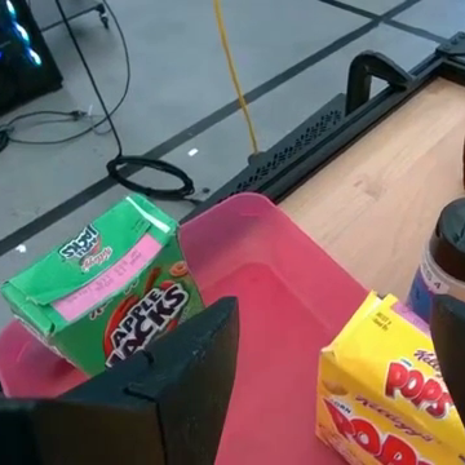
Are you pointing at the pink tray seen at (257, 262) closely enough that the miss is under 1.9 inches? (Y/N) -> N
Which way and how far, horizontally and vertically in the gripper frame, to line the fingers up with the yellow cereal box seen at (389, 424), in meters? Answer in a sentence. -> To center the yellow cereal box seen at (389, 424) on the tool axis, the gripper moves 0.028 meters to the right and 0.072 meters down.
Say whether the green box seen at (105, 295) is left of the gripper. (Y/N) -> Y
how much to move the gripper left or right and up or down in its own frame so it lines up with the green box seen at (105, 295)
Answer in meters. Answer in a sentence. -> The alignment correction needed for the green box seen at (105, 295) in the gripper's frame is 0.097 meters to the left and 0.035 meters down.
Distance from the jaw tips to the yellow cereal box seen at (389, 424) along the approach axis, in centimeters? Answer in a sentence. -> Along where the gripper points, the separation between its tips and the yellow cereal box seen at (389, 424) is 3.5 centimeters.
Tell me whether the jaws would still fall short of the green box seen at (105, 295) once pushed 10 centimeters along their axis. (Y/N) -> N
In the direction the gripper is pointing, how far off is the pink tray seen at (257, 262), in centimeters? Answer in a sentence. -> Measured along the approach axis, the fingertips are short of the pink tray seen at (257, 262) by 21.0 centimeters.
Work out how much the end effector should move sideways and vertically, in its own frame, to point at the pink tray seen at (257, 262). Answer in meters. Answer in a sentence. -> The in-plane displacement from the gripper axis to the pink tray seen at (257, 262) amounts to 0.040 meters to the left and 0.078 meters down.
